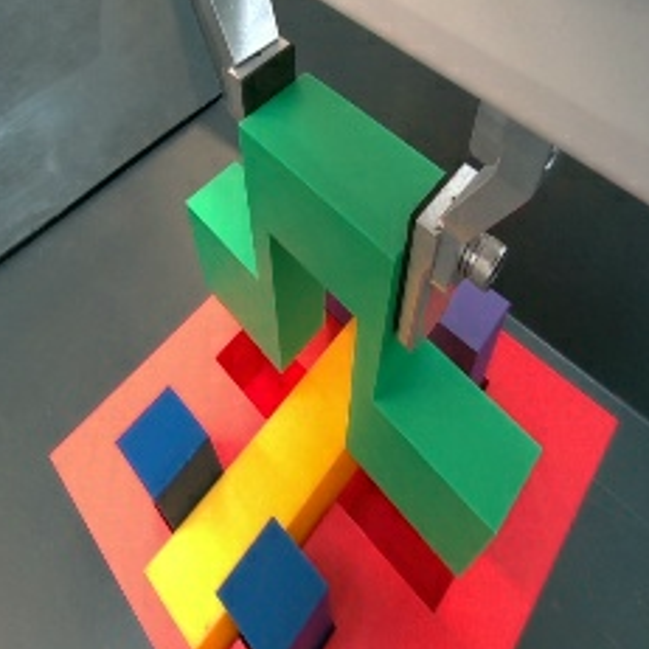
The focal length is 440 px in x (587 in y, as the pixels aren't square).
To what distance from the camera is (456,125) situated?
0.332 metres

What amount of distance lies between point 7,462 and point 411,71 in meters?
0.370

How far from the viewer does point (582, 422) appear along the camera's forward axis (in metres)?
0.247

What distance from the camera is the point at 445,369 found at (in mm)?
161

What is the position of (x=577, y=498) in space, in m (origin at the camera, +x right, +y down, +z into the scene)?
(0.132, 0.068, 0.228)

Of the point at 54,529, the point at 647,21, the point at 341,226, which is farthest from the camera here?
the point at 54,529

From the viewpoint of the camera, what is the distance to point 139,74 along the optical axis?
0.461 meters

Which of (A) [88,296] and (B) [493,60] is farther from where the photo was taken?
(A) [88,296]

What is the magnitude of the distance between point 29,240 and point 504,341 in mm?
425

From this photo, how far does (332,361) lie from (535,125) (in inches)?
6.84

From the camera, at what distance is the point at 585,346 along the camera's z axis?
0.317m

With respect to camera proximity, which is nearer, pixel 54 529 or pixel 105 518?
pixel 105 518

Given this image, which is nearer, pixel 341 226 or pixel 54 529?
pixel 341 226

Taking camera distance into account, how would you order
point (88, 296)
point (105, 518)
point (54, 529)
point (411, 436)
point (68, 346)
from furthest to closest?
1. point (88, 296)
2. point (68, 346)
3. point (54, 529)
4. point (105, 518)
5. point (411, 436)

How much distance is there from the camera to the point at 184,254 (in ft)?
1.292

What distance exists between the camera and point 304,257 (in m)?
0.144

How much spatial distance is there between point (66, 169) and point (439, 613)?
434 millimetres

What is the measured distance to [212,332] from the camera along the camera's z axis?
0.284 meters

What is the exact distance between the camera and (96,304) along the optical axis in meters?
0.370

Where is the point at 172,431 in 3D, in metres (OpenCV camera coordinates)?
(-0.067, 0.035, 0.191)

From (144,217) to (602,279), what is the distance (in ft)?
1.251

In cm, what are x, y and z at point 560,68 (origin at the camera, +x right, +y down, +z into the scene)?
(3.5, -2.8, 6.5)

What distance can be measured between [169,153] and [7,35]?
0.160m
